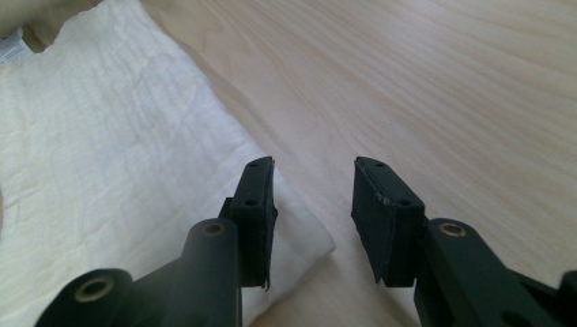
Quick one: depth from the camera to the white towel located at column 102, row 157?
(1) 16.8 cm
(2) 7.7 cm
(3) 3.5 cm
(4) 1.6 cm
1
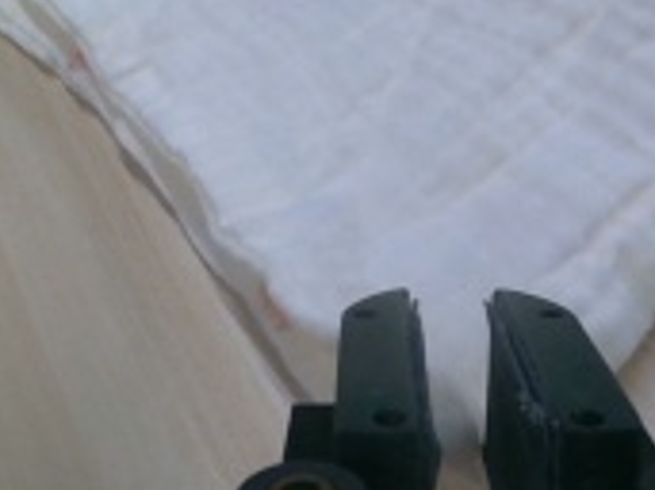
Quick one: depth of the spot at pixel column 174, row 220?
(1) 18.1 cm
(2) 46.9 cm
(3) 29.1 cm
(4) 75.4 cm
1
